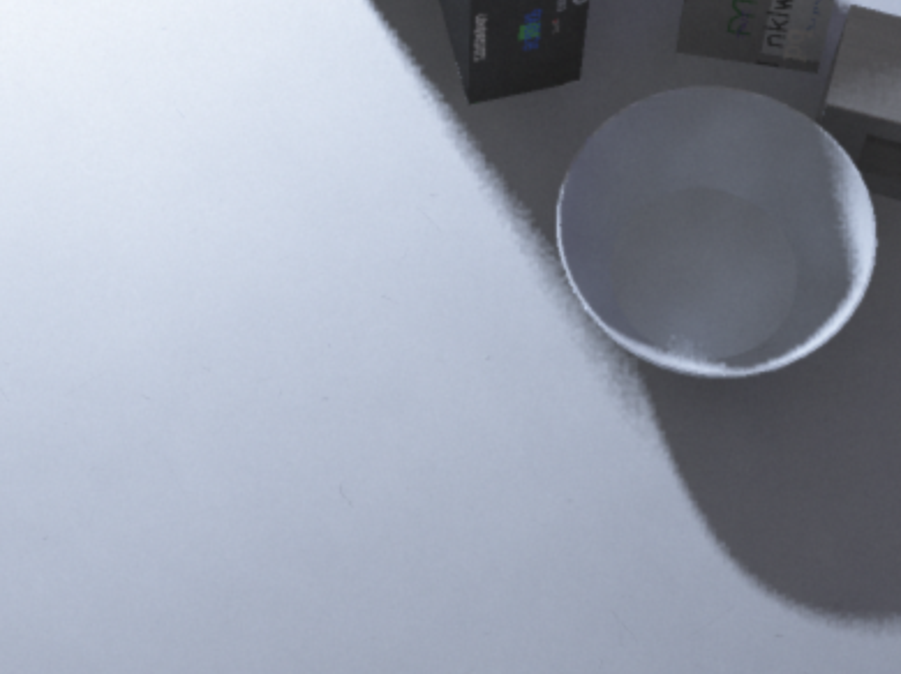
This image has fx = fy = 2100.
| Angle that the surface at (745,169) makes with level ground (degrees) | 56 |
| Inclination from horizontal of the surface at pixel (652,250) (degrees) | 0 |
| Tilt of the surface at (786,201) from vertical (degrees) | 35 |
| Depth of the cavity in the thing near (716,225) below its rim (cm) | 4 |
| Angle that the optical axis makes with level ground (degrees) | 68 |
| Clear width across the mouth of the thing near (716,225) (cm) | 11 |
